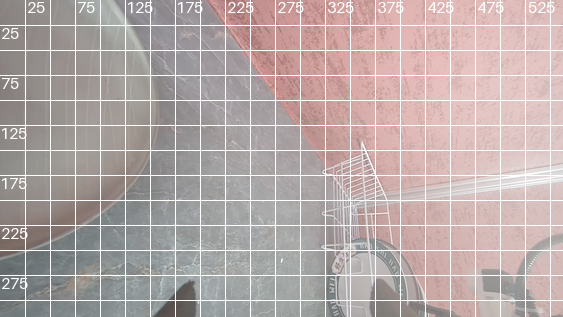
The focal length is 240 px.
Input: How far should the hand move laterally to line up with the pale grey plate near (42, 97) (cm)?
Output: It comes to 16.6 centimeters left.
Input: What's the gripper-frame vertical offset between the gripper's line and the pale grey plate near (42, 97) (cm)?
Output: Move 5.1 centimeters up.
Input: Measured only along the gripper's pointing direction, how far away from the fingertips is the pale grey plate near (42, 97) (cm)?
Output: 10.5 centimeters in the pointing direction.
